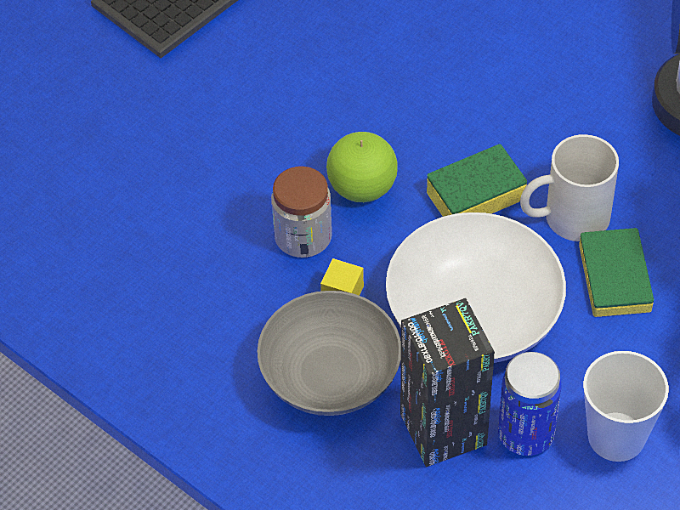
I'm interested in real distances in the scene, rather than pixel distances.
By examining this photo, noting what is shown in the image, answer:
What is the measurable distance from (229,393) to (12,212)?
368 mm

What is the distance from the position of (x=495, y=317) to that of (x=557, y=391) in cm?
19.6

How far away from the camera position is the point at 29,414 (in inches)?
124.42

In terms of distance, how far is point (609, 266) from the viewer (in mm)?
2185

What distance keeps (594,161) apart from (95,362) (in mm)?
614

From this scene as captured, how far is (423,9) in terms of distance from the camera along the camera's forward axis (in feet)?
8.05

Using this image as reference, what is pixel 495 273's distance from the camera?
2205mm

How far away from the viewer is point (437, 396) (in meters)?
1.96

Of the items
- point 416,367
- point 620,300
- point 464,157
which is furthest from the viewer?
point 464,157

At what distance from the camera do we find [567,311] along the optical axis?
2179mm

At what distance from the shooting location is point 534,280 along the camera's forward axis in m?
2.18

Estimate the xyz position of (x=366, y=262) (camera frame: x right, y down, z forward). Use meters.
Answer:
(0.031, 0.008, 2.225)

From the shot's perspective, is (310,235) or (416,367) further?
(310,235)

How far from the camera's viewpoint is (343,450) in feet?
6.83

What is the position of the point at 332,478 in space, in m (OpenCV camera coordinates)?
(-0.008, 0.238, 2.061)

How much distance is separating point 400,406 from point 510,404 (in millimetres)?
143

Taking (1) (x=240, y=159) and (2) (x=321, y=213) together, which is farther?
(1) (x=240, y=159)
